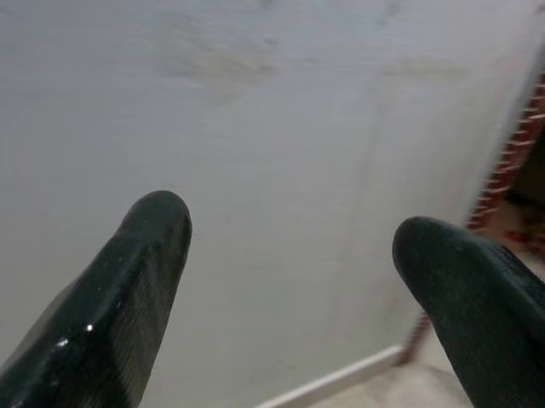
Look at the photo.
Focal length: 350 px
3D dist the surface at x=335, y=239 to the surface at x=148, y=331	52.3 centimetres
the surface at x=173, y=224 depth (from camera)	8.6 centimetres
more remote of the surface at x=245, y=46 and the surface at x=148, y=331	the surface at x=245, y=46
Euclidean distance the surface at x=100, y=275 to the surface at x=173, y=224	2.5 centimetres
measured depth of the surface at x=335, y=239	57.7 centimetres
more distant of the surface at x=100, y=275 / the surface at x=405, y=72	the surface at x=405, y=72
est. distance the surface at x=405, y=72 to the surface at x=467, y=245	45.5 centimetres
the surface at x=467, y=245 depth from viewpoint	7.8 centimetres
